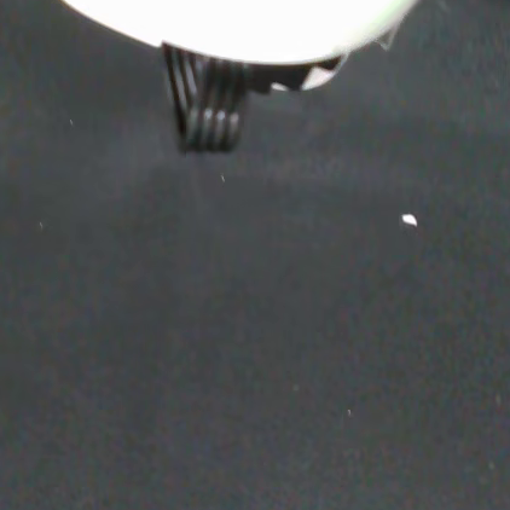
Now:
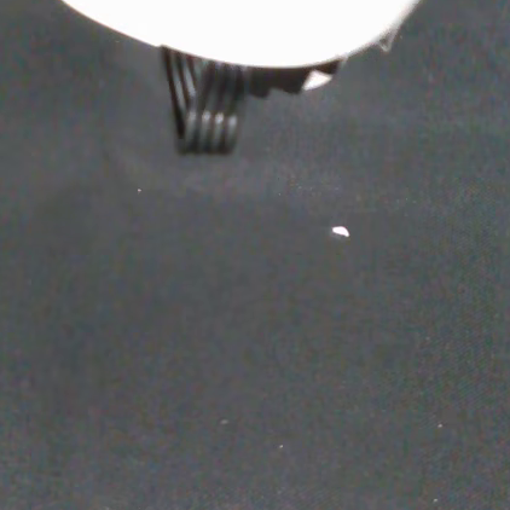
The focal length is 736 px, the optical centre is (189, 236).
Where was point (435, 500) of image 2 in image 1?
[491, 464]
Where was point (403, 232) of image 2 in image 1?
[467, 221]
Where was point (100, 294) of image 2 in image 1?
[186, 267]
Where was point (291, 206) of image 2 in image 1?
[363, 194]
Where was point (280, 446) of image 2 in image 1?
[348, 410]
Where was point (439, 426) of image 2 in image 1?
[496, 398]
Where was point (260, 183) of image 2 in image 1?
[334, 172]
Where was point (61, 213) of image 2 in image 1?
[151, 194]
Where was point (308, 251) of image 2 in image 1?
[378, 236]
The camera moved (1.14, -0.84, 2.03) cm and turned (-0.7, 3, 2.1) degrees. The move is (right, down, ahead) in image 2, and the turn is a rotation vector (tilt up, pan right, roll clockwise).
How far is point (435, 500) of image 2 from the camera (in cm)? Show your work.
In image 1: (491, 464)
Lens distortion: small
Corrected for the turn = (491, 464) rotated by (0.7, -3, -2.1) degrees = (454, 440)
Disparity in y = 440 - 500 = -60 px
Pixels from centre = 440 - 236 = 204 px
Depth = (focal length * move down - pixels from centre * move ahead) / disparity = (736 * (-0.84) - 204 * 2.03) / (-60) = (-618.24 - 414.12) / (-60) = -1032.36 / (-60) = 17.2 cm
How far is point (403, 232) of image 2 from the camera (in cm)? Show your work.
In image 1: (467, 221)
Lens distortion: small
Corrected for the turn = (467, 221) rotated by (0.7, -3, -2.1) degrees = (423, 203)
Disparity in y = 203 - 232 = -29 px
Pixels from centre = 203 - 236 = -33 px
Depth = (focal length * move down - pixels from centre * move ahead) / disparity = (736 * (-0.84) - (-33) * 2.03) / (-29) = (-618.24 - (-66.99)) / (-29) = -551.25 / (-29) = 19.0 cm
